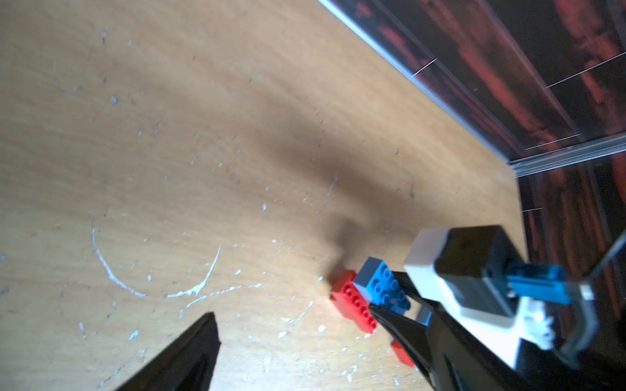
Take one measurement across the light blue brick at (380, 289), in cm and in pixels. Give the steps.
True span: about 3.5 cm
Edge pixels: (366, 301), (394, 279)
Span in pixels = sqrt((394 - 366)^2 + (301 - 279)^2) = 36 px
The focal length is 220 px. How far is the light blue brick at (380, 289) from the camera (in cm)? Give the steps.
Distance from the camera = focal length * true span / span in pixels = 220 * 3.5 / 36 = 21.4 cm
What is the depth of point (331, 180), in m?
0.316
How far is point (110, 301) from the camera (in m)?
0.177
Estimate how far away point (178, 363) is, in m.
0.070
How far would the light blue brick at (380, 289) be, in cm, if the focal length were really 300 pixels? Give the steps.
Distance from the camera = focal length * true span / span in pixels = 300 * 3.5 / 36 = 29.2 cm
